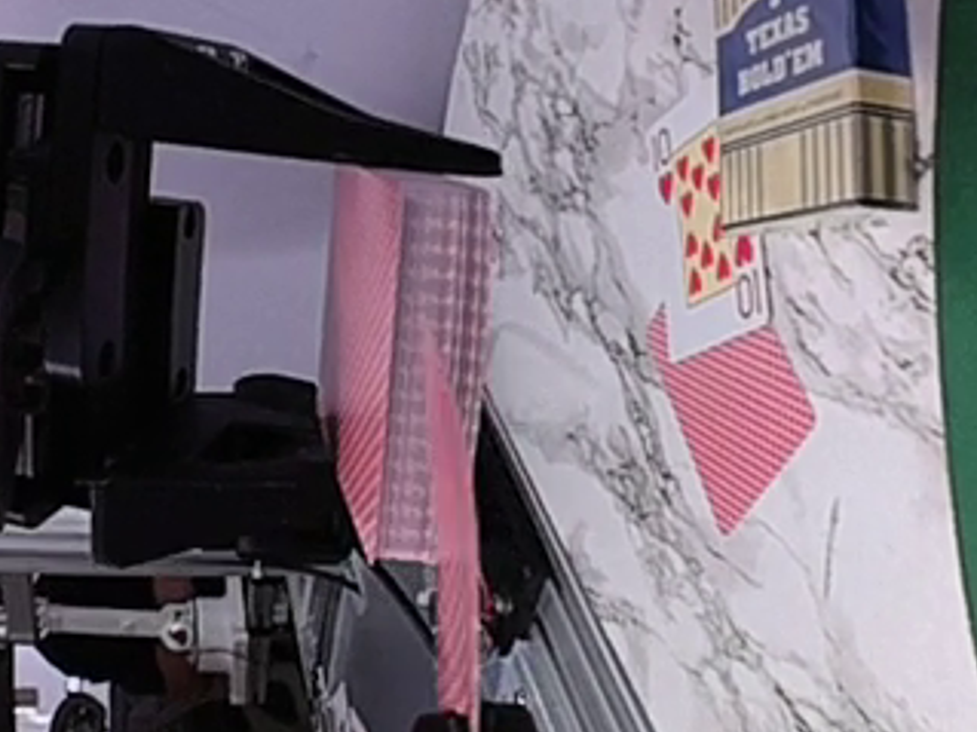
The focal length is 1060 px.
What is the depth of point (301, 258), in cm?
71.9
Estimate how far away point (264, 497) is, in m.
0.206
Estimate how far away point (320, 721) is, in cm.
91.2
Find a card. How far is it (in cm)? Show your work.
Location: (715, 283)
Edge pixels: (692, 88), (722, 341)
Apparent size = √((722 − 692)² + (341 − 88)²) = 255 px
True size ≈ 8.7 cm
Distance = focal length × true size ÷ apparent size = 1060 × 8.7 ÷ 255 = 36.2 cm
